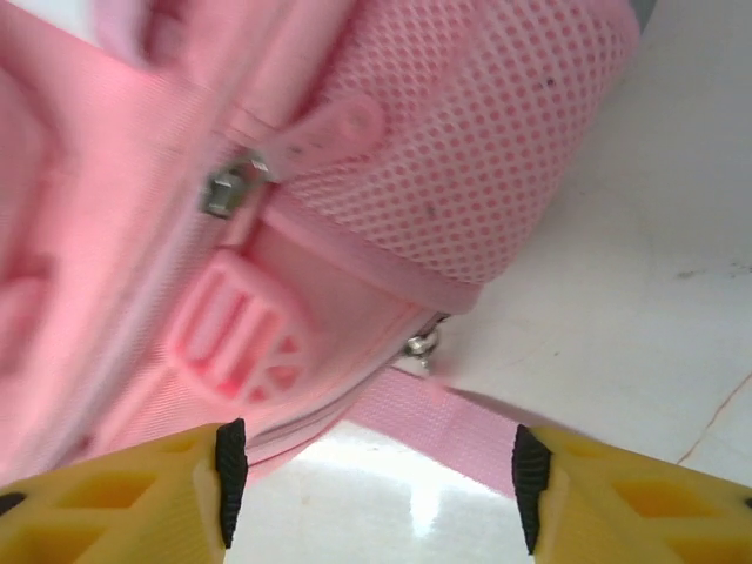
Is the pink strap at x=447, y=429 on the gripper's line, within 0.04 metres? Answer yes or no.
No

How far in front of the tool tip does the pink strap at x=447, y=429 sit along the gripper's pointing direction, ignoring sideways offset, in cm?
5.7

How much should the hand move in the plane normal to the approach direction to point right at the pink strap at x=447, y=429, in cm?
2.5 right, 5.1 down

